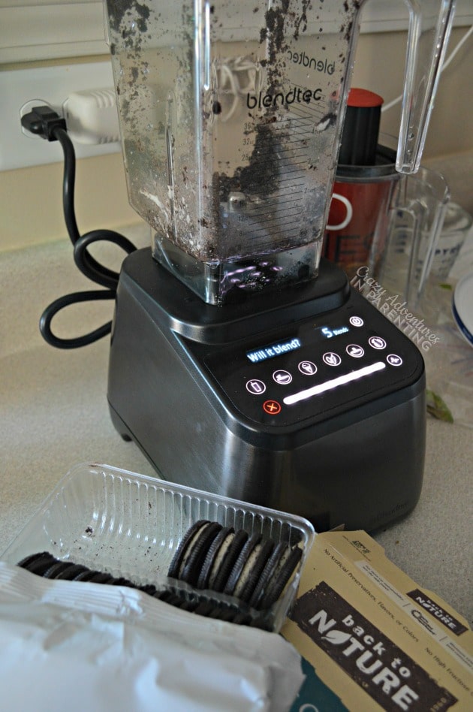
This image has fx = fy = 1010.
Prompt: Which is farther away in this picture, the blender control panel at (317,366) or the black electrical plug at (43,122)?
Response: black electrical plug

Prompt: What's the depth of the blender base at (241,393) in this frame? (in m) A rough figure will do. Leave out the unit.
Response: 0.71

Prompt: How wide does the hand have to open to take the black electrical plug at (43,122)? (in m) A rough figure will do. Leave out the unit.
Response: 0.03

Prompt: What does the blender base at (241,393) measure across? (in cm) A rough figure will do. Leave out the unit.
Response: 19

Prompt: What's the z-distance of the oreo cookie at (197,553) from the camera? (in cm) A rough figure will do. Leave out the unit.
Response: 66

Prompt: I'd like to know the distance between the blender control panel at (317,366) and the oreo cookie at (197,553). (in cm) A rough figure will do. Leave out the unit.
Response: 17

